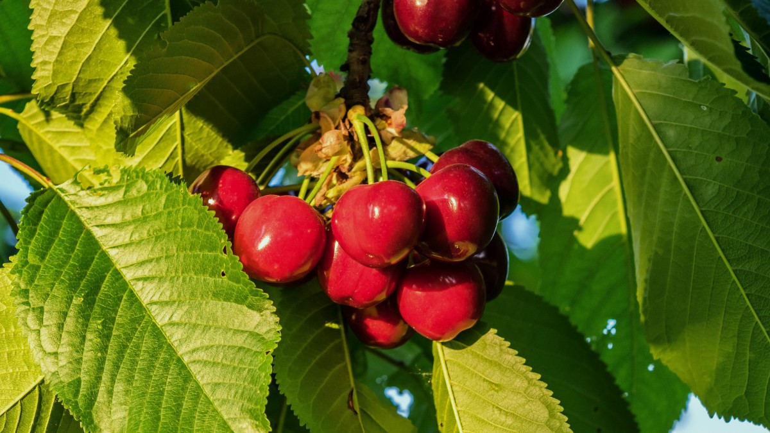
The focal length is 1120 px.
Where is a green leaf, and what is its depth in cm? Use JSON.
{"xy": [142, 307], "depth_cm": 25.3}
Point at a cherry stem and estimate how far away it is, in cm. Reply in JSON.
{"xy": [278, 142], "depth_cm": 30.4}
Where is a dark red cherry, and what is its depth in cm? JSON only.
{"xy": [457, 213], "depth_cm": 26.3}
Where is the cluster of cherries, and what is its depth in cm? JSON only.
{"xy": [382, 242], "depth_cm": 25.7}
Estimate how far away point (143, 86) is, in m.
0.275
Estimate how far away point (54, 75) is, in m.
0.295
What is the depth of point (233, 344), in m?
0.250
